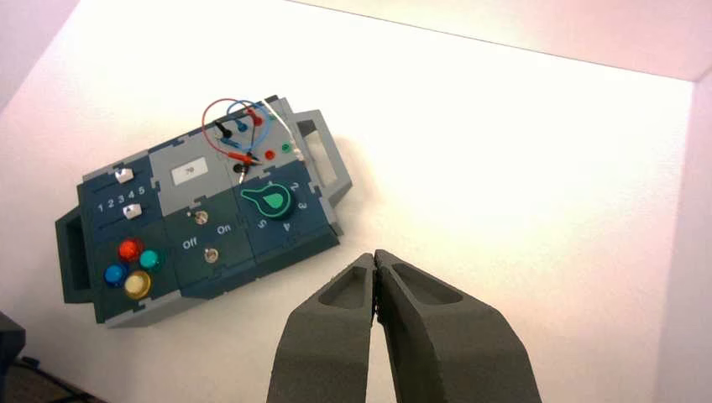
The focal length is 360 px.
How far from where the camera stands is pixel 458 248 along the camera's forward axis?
491 millimetres

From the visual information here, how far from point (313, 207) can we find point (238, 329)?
20.8cm

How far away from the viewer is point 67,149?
62.4 centimetres

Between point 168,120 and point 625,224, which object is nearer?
point 625,224

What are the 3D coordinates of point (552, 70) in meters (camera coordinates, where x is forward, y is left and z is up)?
(0.556, -0.318, 0.210)

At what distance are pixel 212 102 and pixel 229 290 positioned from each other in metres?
0.329

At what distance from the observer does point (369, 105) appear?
57.6cm

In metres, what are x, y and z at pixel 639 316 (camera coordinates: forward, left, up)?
(0.439, -0.359, -0.140)

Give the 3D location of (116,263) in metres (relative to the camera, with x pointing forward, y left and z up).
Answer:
(0.453, 0.299, -0.076)

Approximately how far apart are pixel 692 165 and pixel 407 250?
1.287 ft

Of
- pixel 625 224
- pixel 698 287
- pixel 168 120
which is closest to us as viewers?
pixel 698 287

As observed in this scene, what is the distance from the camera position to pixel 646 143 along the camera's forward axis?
1.650 feet

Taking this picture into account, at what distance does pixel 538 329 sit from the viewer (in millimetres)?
448

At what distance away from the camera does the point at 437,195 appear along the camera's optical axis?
0.517 meters

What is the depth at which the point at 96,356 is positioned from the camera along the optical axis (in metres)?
0.507

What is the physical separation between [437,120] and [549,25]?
209 mm

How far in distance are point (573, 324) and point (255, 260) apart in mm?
405

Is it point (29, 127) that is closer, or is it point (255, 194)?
point (255, 194)

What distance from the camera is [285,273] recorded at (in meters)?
0.510

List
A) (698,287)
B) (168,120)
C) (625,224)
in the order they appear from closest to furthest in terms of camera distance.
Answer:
1. (698,287)
2. (625,224)
3. (168,120)

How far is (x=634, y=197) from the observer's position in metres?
0.482

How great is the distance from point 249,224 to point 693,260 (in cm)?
53.3
